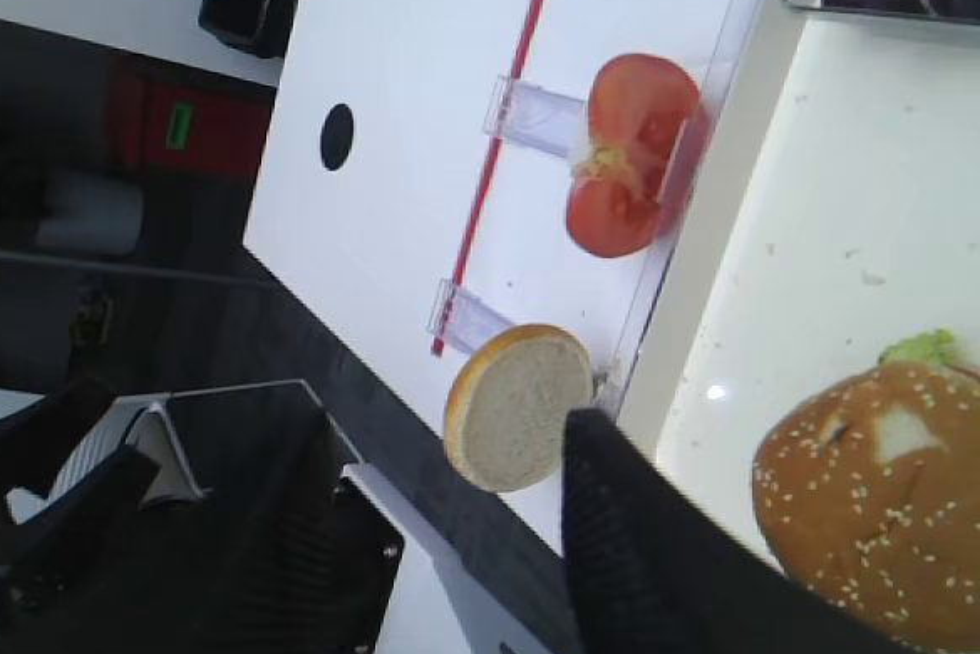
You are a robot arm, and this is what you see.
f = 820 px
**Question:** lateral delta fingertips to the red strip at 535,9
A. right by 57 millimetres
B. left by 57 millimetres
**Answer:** A

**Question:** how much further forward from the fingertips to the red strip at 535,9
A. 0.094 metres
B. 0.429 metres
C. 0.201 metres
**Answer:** B

